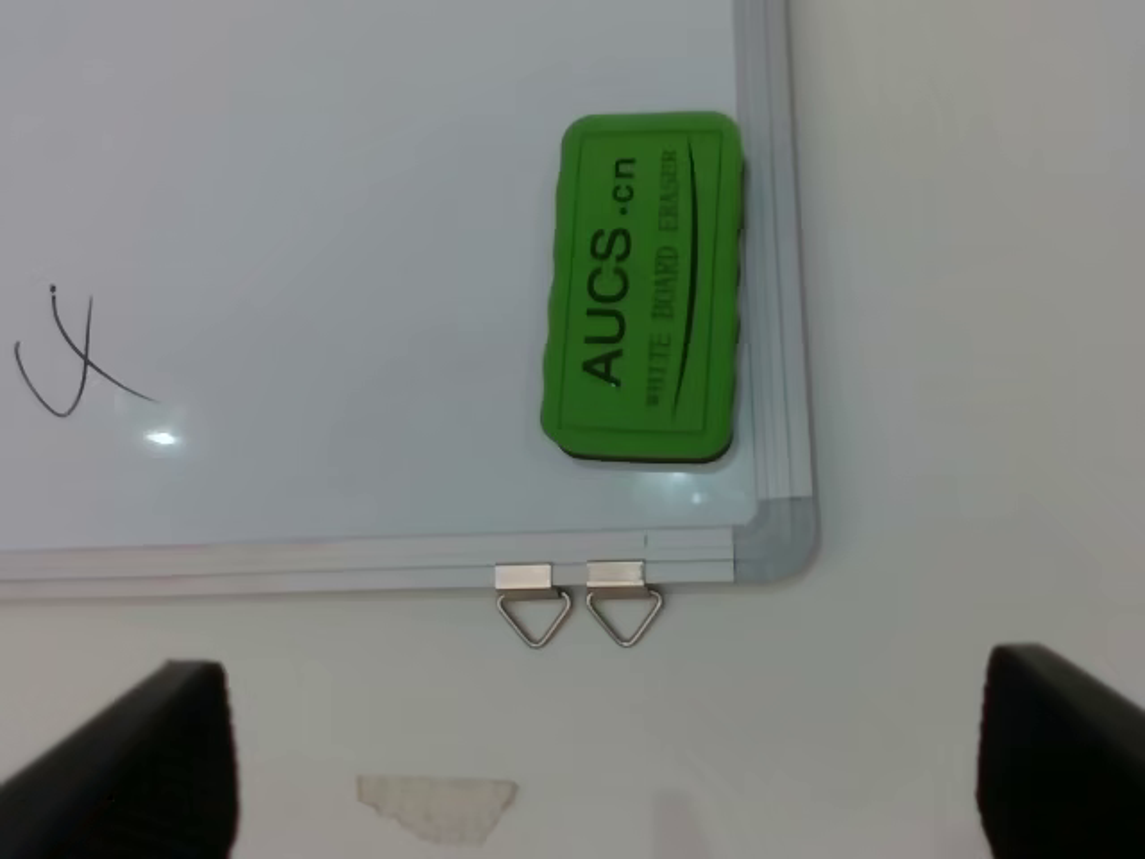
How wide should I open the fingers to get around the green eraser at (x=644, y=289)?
2.2 in

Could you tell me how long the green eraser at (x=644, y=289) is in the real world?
4.3 in

